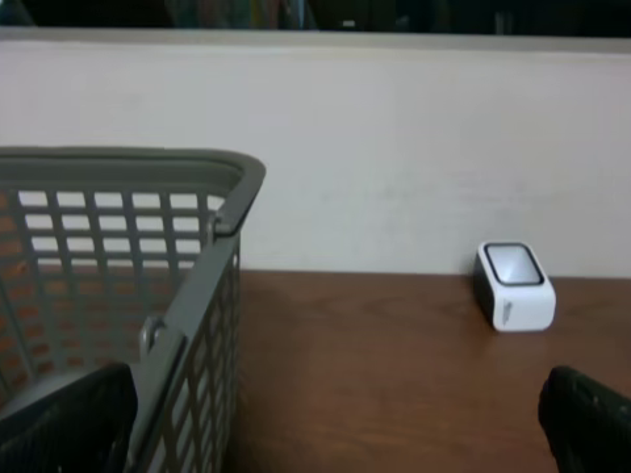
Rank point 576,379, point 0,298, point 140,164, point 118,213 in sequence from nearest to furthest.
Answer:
point 576,379 < point 140,164 < point 118,213 < point 0,298

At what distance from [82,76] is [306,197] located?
0.374m

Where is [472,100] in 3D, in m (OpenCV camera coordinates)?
(0.228, -0.197, 0.607)

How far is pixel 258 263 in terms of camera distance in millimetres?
749

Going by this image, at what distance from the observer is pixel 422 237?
2.306ft

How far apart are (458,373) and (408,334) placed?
3.52 inches

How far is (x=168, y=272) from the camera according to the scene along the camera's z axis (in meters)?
0.421

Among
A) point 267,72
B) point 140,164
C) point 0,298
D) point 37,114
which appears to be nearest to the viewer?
point 140,164

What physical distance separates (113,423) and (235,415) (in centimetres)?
40.5

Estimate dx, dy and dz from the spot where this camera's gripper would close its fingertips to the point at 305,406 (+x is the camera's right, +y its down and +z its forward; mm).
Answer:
(-14, 157, 383)

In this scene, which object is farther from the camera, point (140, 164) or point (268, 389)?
point (268, 389)

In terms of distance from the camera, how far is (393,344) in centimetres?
56.7

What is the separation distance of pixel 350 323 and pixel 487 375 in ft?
0.631

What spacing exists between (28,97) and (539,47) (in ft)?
2.464

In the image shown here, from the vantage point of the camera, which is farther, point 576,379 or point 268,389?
point 268,389

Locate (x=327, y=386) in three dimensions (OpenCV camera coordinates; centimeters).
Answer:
(1.5, 17.8, 50.3)

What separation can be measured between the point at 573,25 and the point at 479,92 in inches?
6.75

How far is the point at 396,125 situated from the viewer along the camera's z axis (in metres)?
0.630

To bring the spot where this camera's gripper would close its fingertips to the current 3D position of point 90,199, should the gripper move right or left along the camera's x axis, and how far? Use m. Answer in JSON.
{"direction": "left", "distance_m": 0.204}

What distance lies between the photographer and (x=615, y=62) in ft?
1.871

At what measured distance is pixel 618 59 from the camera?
569 millimetres

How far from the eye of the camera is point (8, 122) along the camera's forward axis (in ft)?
2.209

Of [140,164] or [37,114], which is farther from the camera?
[37,114]

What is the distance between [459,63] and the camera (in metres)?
0.588

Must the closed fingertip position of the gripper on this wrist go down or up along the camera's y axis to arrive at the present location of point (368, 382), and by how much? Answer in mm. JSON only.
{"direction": "down", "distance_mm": 142}

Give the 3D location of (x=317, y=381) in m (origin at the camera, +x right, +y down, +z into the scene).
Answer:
(0.003, 0.174, 0.512)

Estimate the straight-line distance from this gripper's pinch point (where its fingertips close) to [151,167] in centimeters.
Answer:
32.2
